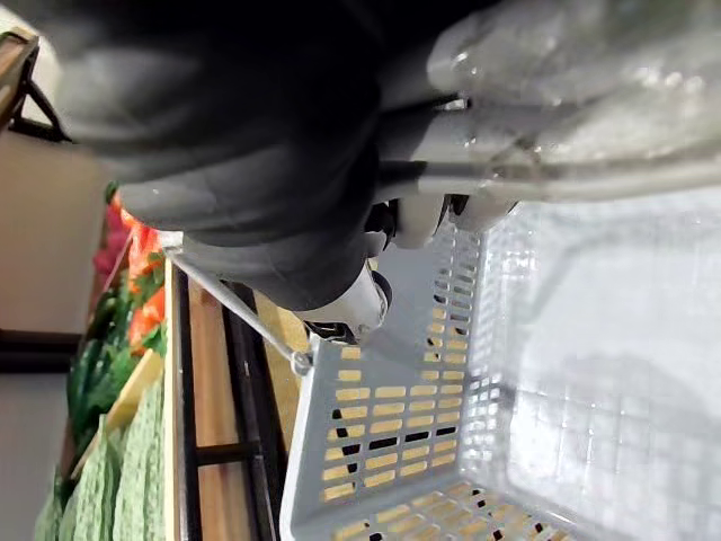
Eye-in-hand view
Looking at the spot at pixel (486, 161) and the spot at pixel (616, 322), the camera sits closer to the spot at pixel (486, 161).
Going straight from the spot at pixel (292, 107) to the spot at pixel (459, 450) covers thirty-four centimetres.
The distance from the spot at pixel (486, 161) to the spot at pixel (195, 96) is five centimetres.
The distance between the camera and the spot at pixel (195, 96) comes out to four centimetres.
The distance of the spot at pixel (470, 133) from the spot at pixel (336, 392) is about twenty centimetres.
